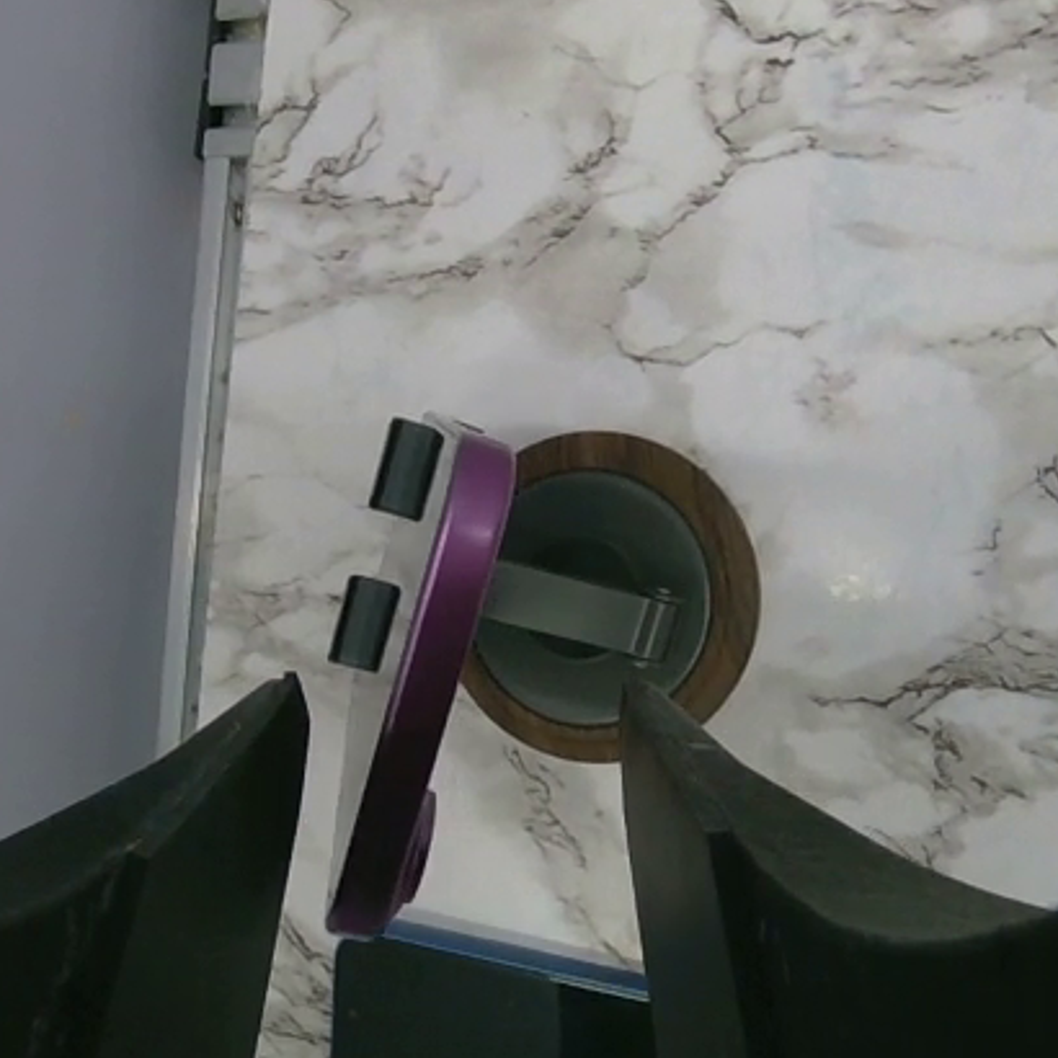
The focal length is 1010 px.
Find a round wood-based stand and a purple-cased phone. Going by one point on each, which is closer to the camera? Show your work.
Round wood-based stand: at (615, 509), depth ≈ 27.6 cm
Purple-cased phone: at (442, 553), depth ≈ 12.2 cm
Depths: 12.2 < 27.6
Closer to the camera: purple-cased phone
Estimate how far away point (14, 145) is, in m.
0.309
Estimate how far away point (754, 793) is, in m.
0.099
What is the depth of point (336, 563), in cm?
32.3
